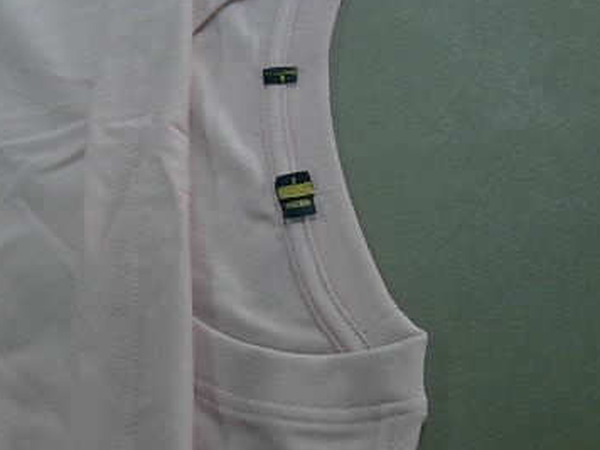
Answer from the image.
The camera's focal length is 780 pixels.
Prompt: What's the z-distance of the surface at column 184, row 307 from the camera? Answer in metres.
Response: 0.244 metres

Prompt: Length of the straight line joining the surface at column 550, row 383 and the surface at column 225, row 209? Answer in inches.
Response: 4.6 inches

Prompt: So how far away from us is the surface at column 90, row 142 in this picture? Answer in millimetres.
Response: 278 millimetres

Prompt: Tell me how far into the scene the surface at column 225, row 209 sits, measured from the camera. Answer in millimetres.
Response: 266 millimetres

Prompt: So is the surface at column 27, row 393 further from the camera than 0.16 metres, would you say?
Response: Yes

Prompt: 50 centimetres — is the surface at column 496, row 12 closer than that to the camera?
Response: Yes

